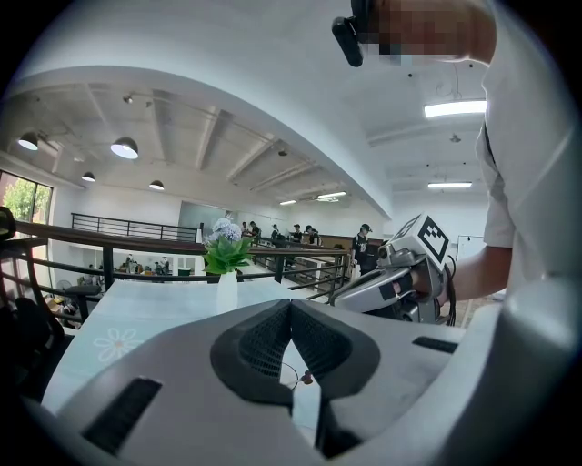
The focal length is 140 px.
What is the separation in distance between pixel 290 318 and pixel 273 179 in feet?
17.84

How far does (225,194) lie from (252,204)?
1.22 meters

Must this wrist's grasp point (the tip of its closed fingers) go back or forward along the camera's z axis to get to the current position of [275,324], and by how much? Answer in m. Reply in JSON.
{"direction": "back", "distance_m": 0.022}

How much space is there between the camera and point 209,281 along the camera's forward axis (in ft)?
2.85

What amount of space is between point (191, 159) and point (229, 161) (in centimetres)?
148.6

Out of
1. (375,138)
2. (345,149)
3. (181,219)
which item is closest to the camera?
(345,149)

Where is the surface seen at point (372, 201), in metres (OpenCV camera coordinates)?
(1.919, -0.732, 2.912)

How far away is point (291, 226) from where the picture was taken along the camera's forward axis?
18.763 ft

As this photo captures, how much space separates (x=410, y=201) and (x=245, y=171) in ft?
19.35

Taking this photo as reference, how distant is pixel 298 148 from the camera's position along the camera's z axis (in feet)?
4.92

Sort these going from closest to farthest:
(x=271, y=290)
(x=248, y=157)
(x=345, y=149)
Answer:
(x=271, y=290) → (x=345, y=149) → (x=248, y=157)

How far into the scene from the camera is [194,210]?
511.0cm

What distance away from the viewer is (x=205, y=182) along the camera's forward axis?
497.0cm

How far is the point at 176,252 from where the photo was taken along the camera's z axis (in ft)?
2.31

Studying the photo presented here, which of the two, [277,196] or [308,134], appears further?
[277,196]

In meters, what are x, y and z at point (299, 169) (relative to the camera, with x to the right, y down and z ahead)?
(0.299, -2.060, 4.256)

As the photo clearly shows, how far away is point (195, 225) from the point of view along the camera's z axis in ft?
17.04

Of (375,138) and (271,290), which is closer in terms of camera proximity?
(271,290)

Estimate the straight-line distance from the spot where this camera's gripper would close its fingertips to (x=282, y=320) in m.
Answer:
0.03

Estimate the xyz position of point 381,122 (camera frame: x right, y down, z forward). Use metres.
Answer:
(1.813, -2.203, 2.005)

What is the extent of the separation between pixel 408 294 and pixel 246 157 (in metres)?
4.95

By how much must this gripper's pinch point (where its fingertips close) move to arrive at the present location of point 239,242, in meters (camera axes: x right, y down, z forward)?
(-0.179, -0.020, 0.336)

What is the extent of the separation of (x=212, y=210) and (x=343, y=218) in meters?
5.54

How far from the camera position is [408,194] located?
364.1 cm

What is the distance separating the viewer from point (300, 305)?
0.10 meters

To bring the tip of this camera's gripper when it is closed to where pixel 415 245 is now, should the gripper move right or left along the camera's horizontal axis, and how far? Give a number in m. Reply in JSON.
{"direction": "right", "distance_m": 0.158}

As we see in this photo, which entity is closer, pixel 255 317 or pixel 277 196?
pixel 255 317
